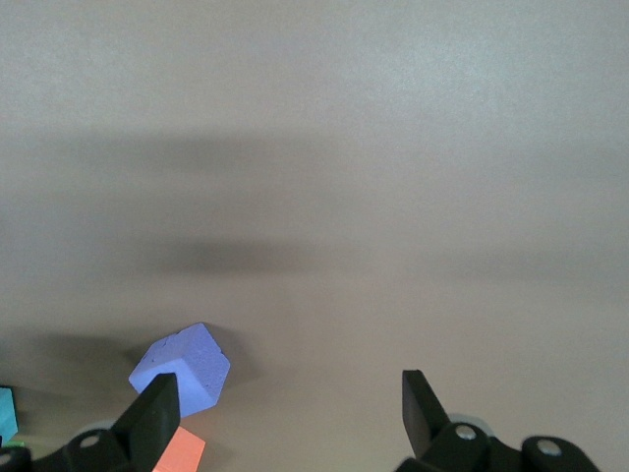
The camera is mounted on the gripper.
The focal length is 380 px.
Input: Moving the gripper left: does that take it away from the light blue block at [191, 354]? Yes or no?
Output: No
Input: Relative to where the orange block at [182, 454] is in the frame, is the light blue block at [191, 354] up or down?
Output: Up
Input: Sideways direction to move the gripper toward the orange block at [182, 454]?
Output: Left
Input: Would the fingertips stop short of the light blue block at [191, 354] with the gripper advancing 400 mm? Yes or no?
Output: No
